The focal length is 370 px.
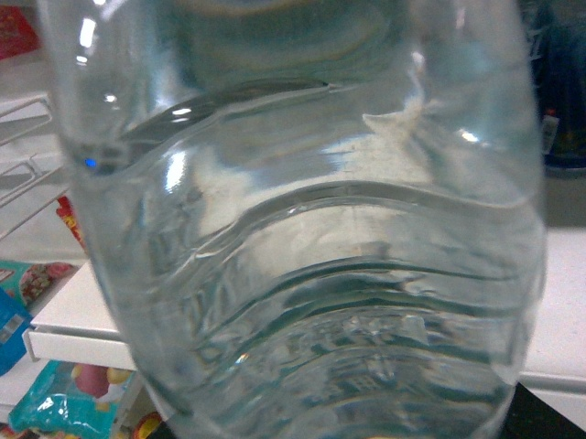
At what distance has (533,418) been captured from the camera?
6.0 cm

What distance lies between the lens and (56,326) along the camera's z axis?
35.5cm

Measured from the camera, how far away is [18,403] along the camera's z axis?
21.37 inches

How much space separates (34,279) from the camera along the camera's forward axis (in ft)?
2.427

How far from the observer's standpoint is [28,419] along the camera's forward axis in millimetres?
523

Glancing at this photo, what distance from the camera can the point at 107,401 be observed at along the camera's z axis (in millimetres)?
518

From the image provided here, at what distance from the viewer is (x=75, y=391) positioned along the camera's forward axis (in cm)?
53.3

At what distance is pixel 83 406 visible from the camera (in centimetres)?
51.6
